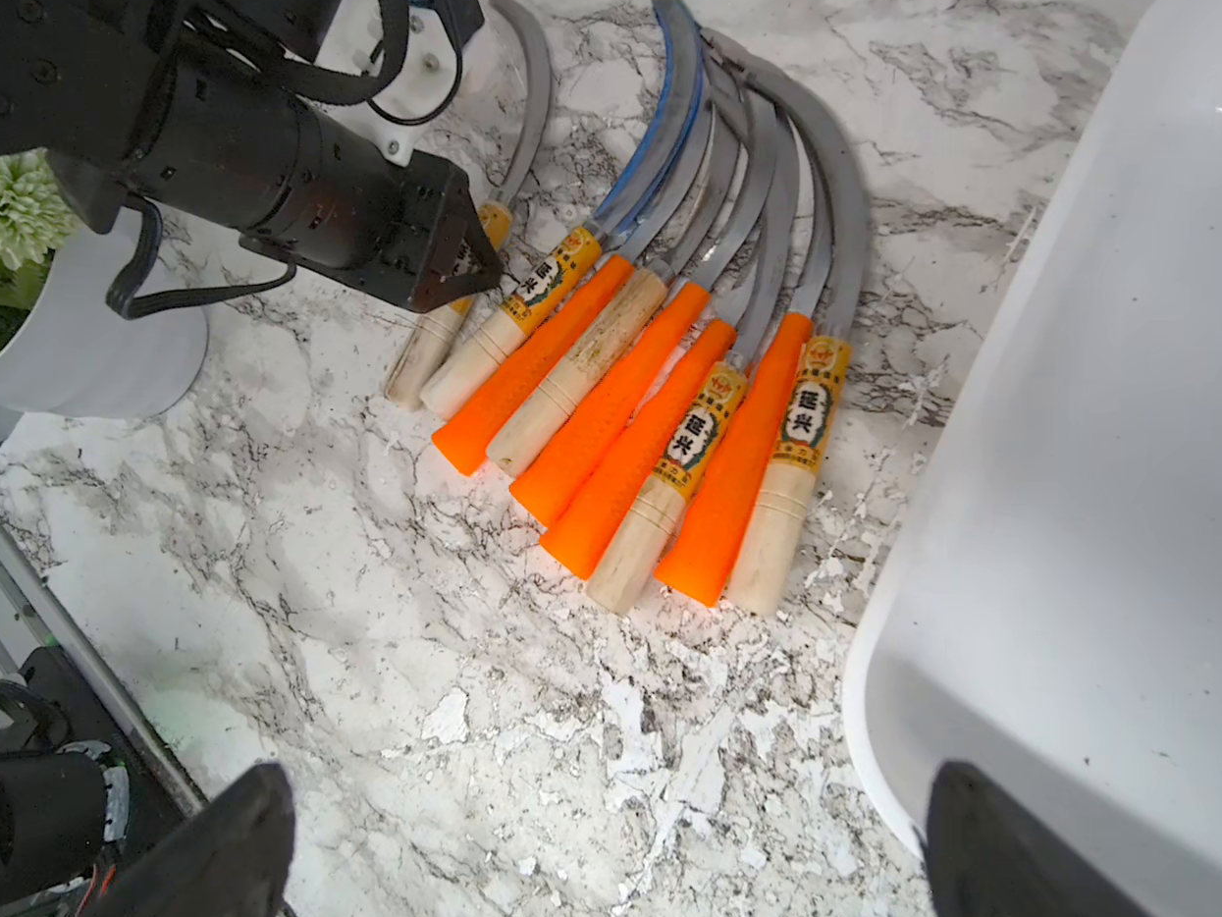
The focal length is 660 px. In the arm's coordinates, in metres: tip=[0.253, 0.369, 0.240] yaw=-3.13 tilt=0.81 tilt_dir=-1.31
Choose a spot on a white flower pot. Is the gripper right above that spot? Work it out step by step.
White flower pot: at (86, 361)
Going straight down, the gripper lands at: (716, 703)
Offset right in the picture: about -0.334 m
Offset up in the picture: about 0.164 m
Picture right, in the arm's axes = (cos(yaw), sin(yaw)) = (cos(-3.13), sin(-3.13)) = (-1.000, -0.012)
Picture up, in the arm's axes = (-sin(yaw), cos(yaw)) = (0.012, -1.000)
Move = offset right * picture right + offset up * picture up = -0.334 * (-1.000, -0.012) + 0.164 * (0.012, -1.000) = (0.336, -0.160) m
Target = tip + move = (0.253, 0.369) + (0.336, -0.160) = (0.589, 0.209) m
Length of the move = sqrt(0.336^2 + (-0.160)^2) = 0.372 m
Lined up (within 0.02 m)? 0.372 >= 0.02, so no
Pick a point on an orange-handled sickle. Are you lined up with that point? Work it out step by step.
Orange-handled sickle: at (504, 390)
Going straight down, the gripper lands at: (716, 703)
Offset right in the picture: about -0.103 m
Offset up in the picture: about 0.147 m
Picture right, in the arm's axes = (cos(yaw), sin(yaw)) = (cos(-3.13), sin(-3.13)) = (-1.000, -0.012)
Picture up, in the arm's axes = (-sin(yaw), cos(yaw)) = (0.012, -1.000)
Move = offset right * picture right + offset up * picture up = -0.103 * (-1.000, -0.012) + 0.147 * (0.012, -1.000) = (0.105, -0.146) m
Target = tip + move = (0.253, 0.369) + (0.105, -0.146) = (0.358, 0.223) m
Length of the move = sqrt(0.105^2 + (-0.146)^2) = 0.180 m
Lined up (within 0.02 m)? 0.180 >= 0.02, so no
